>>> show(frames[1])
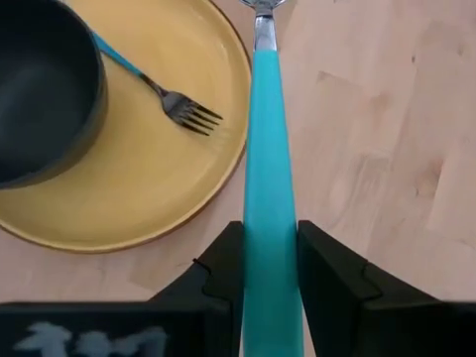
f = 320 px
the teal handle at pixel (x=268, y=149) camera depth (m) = 0.110
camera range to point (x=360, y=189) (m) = 0.298
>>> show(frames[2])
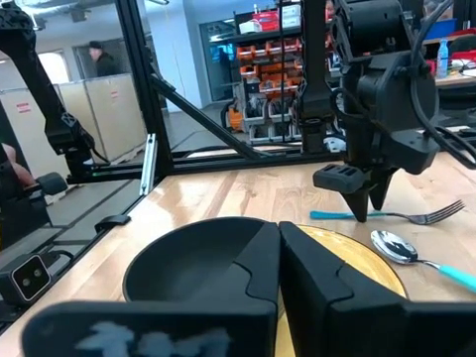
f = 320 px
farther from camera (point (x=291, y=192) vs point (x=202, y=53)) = point (x=202, y=53)
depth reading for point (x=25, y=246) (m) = 2.405
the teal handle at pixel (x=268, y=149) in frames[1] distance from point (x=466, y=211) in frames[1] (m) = 0.282
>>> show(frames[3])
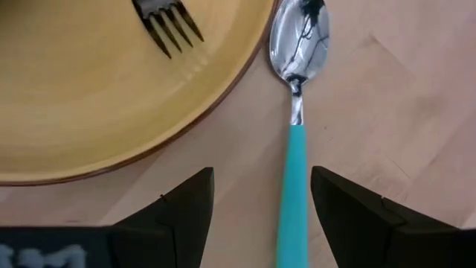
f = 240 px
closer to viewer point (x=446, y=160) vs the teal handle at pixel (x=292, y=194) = teal handle at pixel (x=292, y=194)
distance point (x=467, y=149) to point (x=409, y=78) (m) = 0.069
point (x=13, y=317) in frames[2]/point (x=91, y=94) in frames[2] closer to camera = point (x=13, y=317) in frames[2]
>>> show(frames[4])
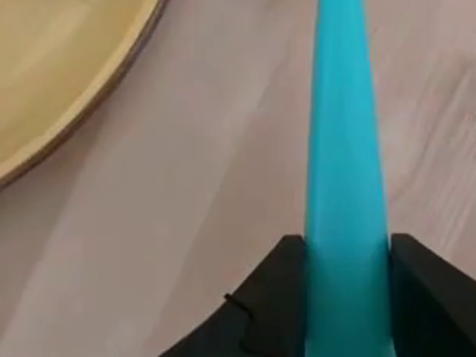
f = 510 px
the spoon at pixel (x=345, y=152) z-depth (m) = 0.105
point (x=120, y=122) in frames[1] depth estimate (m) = 0.293
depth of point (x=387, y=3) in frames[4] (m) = 0.191
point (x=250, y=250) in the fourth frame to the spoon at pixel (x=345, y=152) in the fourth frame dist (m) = 0.091
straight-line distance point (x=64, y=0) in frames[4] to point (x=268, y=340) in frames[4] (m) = 0.147
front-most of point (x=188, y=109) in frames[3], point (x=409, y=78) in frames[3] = point (x=188, y=109) in frames[3]
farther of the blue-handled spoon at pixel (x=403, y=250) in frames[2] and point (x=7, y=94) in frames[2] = point (x=7, y=94) in frames[2]
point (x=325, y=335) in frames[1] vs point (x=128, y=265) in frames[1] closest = point (x=325, y=335) in frames[1]
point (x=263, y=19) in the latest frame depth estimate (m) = 0.188
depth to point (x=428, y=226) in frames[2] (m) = 0.418
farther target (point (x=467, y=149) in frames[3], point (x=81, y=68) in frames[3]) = point (x=467, y=149) in frames[3]
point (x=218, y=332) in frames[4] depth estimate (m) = 0.065
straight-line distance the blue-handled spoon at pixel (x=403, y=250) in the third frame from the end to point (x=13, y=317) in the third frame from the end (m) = 0.457
